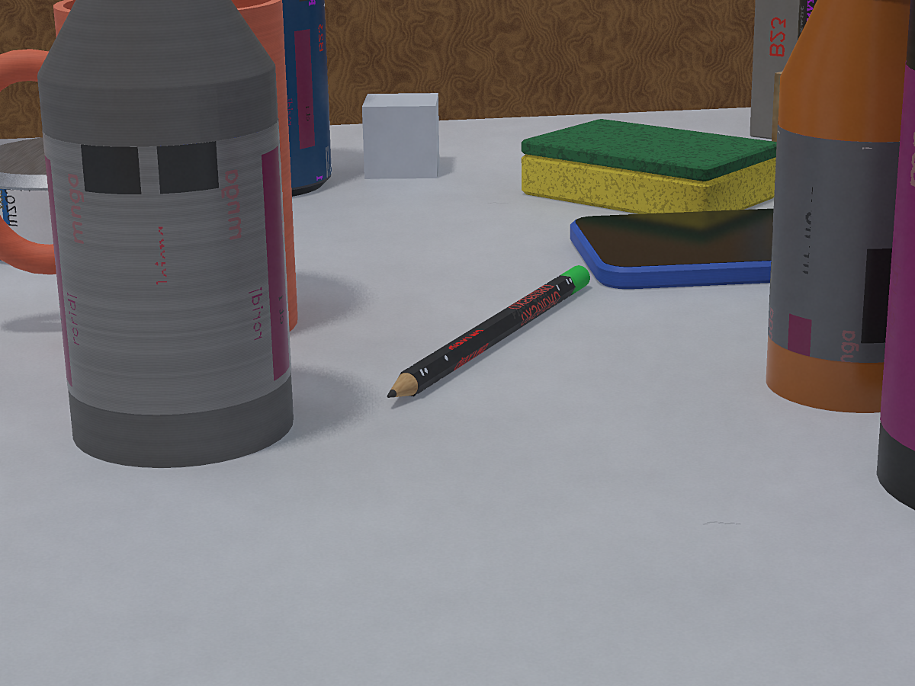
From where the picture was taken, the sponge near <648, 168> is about 66.5 cm away.
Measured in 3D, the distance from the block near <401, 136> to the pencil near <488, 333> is 24.9 cm.
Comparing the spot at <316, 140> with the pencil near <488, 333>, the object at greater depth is the spot at <316, 140>.
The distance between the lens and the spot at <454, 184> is 73.3 cm.
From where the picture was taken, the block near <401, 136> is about 74.0 cm away.
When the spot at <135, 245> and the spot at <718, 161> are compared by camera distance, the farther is the spot at <718, 161>.
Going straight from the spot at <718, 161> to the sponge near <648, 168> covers 2.8 cm.
